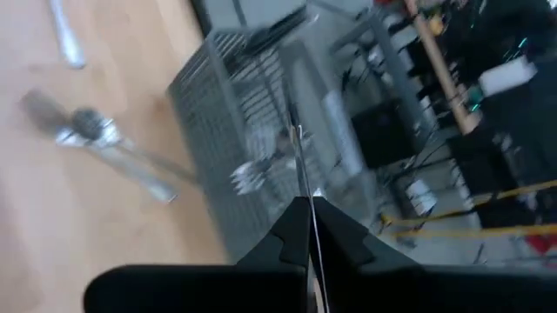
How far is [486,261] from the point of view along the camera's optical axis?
11.521 ft

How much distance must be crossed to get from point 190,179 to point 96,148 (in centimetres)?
12.0

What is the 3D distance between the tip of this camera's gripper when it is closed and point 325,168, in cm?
25.8

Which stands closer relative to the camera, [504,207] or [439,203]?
[504,207]

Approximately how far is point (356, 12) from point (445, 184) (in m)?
2.38

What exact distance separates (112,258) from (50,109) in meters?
0.18

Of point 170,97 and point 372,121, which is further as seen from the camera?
point 372,121

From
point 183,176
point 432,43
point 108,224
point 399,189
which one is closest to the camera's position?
point 108,224

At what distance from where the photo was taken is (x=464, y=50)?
7.656 feet

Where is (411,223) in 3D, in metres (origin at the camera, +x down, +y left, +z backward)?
(0.620, -1.225, -2.606)

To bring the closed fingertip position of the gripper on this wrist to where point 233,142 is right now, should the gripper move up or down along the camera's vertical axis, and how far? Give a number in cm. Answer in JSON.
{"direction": "up", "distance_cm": 3.7}

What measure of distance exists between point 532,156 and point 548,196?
12.41 inches

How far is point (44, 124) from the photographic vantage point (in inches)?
11.70

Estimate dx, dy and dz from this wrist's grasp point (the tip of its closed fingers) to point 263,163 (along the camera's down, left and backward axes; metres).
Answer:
(-0.011, 0.030, -0.219)

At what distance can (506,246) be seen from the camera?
3412 millimetres

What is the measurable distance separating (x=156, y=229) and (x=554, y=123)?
2.81 meters

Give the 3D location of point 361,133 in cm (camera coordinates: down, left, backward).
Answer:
(-20.3, -68.3, -234.9)

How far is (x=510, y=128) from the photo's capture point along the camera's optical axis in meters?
2.23

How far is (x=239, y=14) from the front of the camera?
1.96 meters

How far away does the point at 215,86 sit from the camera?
350 mm

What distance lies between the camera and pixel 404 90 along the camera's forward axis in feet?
7.53

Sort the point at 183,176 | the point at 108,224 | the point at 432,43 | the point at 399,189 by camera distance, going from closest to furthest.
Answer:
1. the point at 108,224
2. the point at 183,176
3. the point at 432,43
4. the point at 399,189

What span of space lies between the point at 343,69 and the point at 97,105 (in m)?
2.74

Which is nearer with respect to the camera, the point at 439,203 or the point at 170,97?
the point at 170,97

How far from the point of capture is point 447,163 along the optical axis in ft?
8.31

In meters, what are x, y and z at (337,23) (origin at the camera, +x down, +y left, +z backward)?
(-1.481, -0.627, -3.065)

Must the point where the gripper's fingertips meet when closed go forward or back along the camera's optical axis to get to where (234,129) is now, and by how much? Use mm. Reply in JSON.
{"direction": "forward", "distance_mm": 230}
